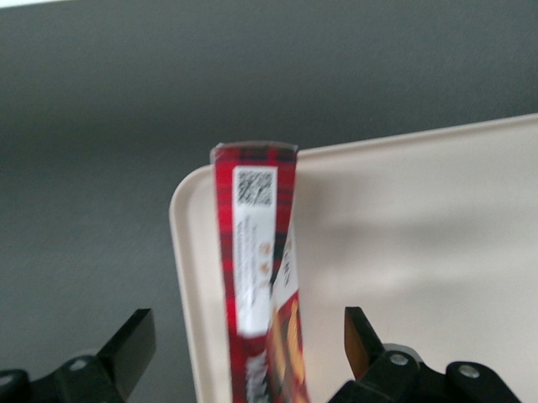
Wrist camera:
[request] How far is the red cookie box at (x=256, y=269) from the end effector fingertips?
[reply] around 1.4 inches
